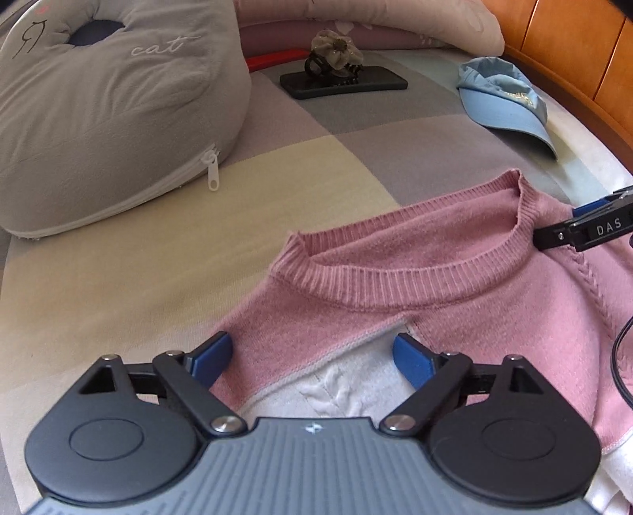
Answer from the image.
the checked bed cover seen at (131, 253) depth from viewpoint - 17cm
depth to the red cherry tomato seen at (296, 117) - not found
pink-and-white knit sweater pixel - (467, 300)
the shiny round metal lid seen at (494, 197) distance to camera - shiny round metal lid not found
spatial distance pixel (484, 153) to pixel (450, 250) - 16cm
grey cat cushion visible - yes
